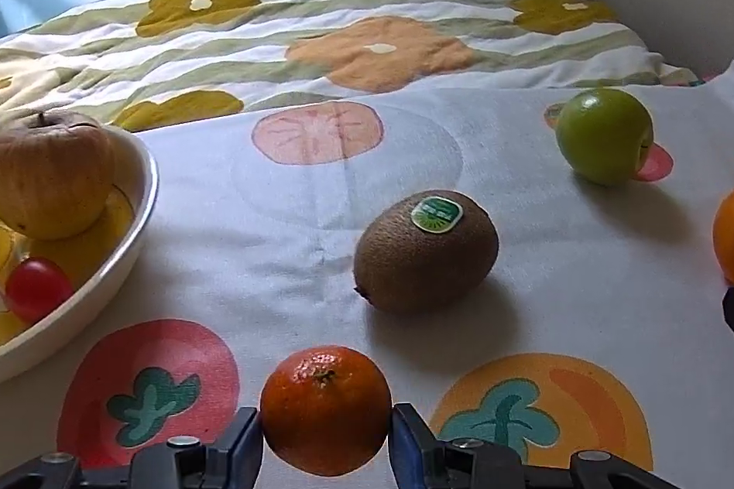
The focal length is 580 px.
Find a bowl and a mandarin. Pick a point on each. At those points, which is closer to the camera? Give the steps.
Bowl: at (90, 315), depth ~ 23.4 cm
Mandarin: at (326, 409), depth ~ 13.8 cm
Depths: 13.8 < 23.4
Closer to the camera: mandarin
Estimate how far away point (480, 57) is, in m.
0.817
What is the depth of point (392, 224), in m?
0.228
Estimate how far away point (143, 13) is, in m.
1.084
